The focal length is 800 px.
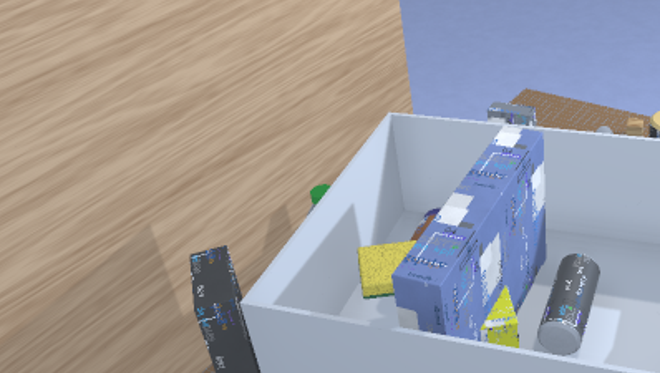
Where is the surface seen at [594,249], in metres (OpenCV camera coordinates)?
(0.363, 0.088, 1.070)

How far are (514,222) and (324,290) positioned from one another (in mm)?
252

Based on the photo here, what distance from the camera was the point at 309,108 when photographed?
58.60 inches

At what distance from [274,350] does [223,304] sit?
3.04 inches

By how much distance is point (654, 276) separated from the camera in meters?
1.005

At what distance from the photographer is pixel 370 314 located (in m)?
1.049

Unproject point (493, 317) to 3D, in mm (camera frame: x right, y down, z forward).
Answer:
(184, 149, 896)

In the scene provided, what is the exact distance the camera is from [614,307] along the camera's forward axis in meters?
0.973

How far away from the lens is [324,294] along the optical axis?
3.324 ft

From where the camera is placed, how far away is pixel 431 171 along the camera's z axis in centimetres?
115.8

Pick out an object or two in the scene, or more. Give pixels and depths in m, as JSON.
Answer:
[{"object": "box", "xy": [478, 242], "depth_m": 0.832}, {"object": "can", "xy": [569, 304], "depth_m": 0.921}]

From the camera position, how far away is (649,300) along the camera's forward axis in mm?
971

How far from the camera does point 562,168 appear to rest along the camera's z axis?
3.461 feet
